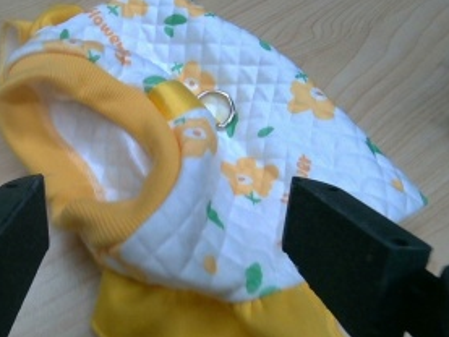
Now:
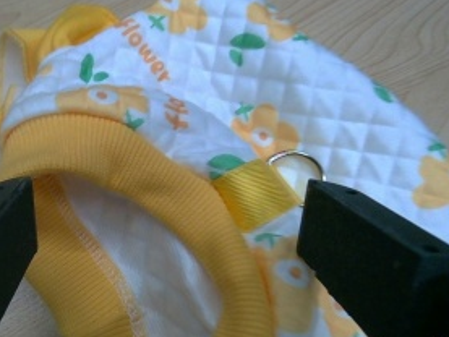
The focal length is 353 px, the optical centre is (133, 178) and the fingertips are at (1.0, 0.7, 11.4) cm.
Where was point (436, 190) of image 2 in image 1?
[302, 101]
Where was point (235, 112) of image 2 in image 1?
[171, 69]
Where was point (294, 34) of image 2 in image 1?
[205, 13]
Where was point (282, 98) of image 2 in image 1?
[201, 54]
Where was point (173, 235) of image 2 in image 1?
[121, 128]
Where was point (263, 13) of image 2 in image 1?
[185, 1]
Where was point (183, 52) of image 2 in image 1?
[133, 30]
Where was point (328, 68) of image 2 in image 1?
[228, 32]
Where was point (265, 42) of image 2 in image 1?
[186, 19]
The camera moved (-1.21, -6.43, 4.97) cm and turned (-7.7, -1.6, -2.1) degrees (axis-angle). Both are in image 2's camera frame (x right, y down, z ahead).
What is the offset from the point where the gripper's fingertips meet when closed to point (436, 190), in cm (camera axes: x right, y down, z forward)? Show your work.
Match in image 1: (302, 101)
Lens distortion: small
With the camera's turn undone = (302, 101) rotated by (7.7, 1.6, 2.1) degrees = (325, 55)
Shift in y = 55 - 190 = -135 px
Pixels from centre = 55 - 178 = -123 px
Depth = (focal length * move down - pixels from centre * move ahead) / shift = (353 * (-6.43) - (-123) * 4.97) / (-135) = (-2269.79 - (-611.31)) / (-135) = -1658.48 / (-135) = 12.3 cm
Right of the camera = (x - centre x) * depth / focal length = (436 - 133) * 12.3 / 353 = 10.6 cm
Down from the camera = (y - centre y) * depth / focal length = (190 - 178) * 12.3 / 353 = 0.4 cm
Offset = (right, down, depth) - fingertips = (10.6, 0.4, 12.3) - (1.0, 0.7, 11.4) = (9.6, -0.3, 0.9) cm
Would closing now pinch that exact spot? no
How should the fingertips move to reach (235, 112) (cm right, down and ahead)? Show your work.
Match in image 1: (171, 69)
Lens distortion: small
With the camera's turn undone = (171, 69) rotated by (7.7, 1.6, 2.1) degrees = (188, 16)
Shift in y = 16 - 112 = -96 px
Pixels from centre = 16 - 178 = -162 px
Depth = (focal length * move down - pixels from centre * move ahead) / shift = (353 * (-6.43) - (-162) * 4.97) / (-96) = (-2269.79 - (-805.14)) / (-96) = -1464.65 / (-96) = 15.3 cm
Right of the camera = (x - centre x) * depth / focal length = (235 - 133) * 15.3 / 353 = 4.4 cm
Down from the camera = (y - centre y) * depth / focal length = (112 - 178) * 15.3 / 353 = -2.9 cm
Offset = (right, down, depth) - fingertips = (4.4, -2.9, 15.3) - (1.0, 0.7, 11.4) = (3.4, -3.6, 3.9) cm
Would closing now pinch that exact spot? no
